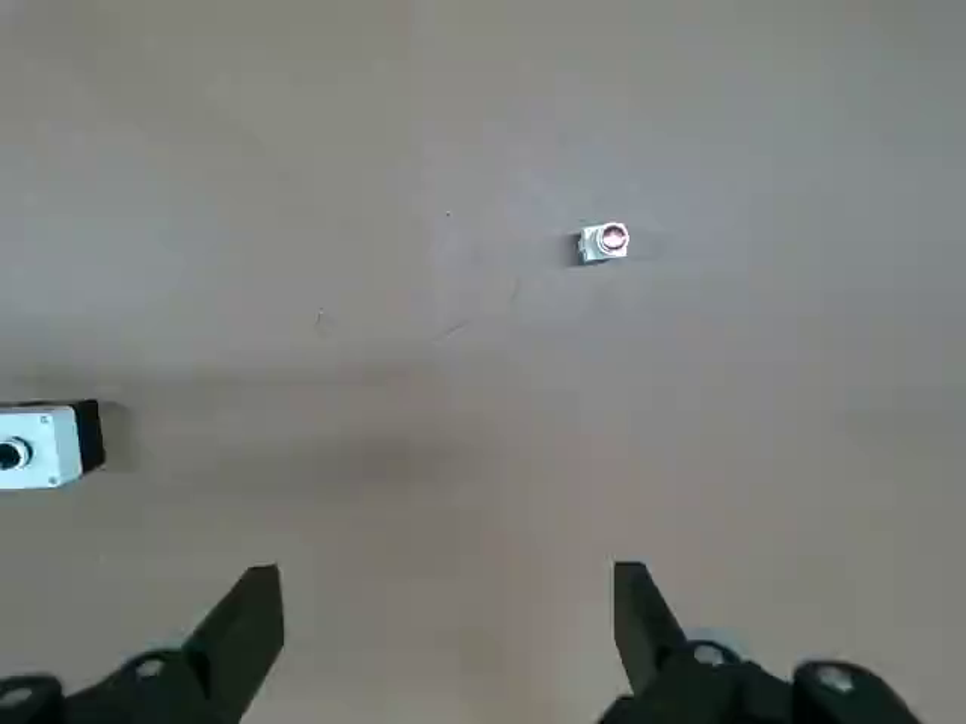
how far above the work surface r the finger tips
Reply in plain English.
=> The tips are 0.442 m up.
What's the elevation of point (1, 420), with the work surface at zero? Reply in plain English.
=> Its height is 0.096 m.
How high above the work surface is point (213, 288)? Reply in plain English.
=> Its height is 0.000 m.
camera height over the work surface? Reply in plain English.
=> The camera is at 0.590 m.
